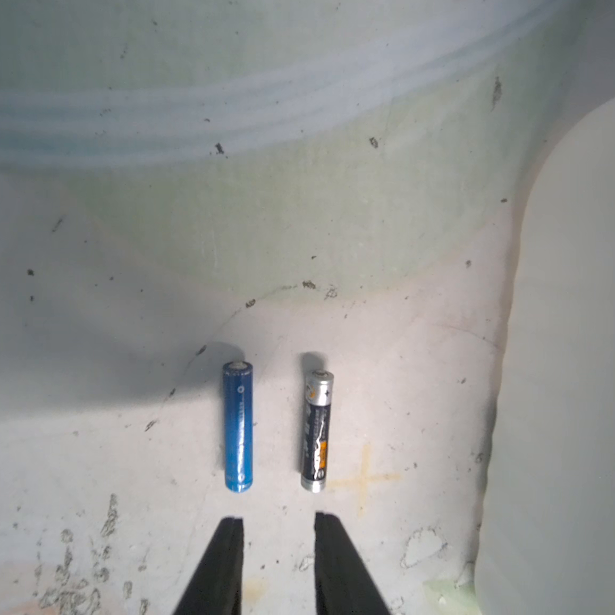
Q: Based on the wrist camera image, which vertical direction must the end effector shift to point directly at the black-and-silver battery @ [319, 379]?
A: down B: up
B
What forward advance puts the fingertips level with the black-and-silver battery @ [319, 379]?
A: 11.8 cm B: 20.3 cm C: 6.8 cm D: 3.9 cm
D
How far does the TCP still need to travel forward to reach the level of the blue battery @ [238, 372]?
A: 2.4 cm B: 3.5 cm
B
What direction, left or right, puts the gripper in line with the black-and-silver battery @ [319, 379]?
A: right B: left
A
Horizontal and vertical move so the jaws point at the blue battery @ [238, 372]?
1.4 cm left; 1.8 cm up
